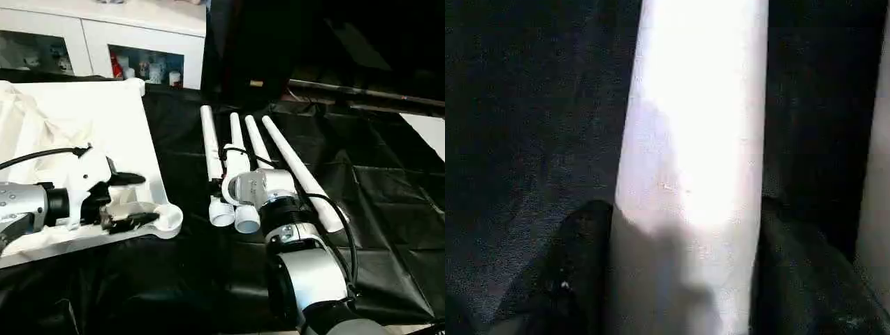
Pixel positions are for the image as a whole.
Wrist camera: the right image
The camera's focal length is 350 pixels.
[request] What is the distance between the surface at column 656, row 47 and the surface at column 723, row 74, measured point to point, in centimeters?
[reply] I get 2 cm.
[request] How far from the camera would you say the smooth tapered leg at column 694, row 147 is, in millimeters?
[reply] I'd say 80 mm.
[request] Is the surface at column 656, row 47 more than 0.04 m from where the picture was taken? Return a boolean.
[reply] true
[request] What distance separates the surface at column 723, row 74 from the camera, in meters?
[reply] Looks like 0.08 m.
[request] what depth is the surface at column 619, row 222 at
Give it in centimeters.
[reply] Around 9 cm.
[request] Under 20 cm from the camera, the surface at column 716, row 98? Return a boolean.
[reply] true
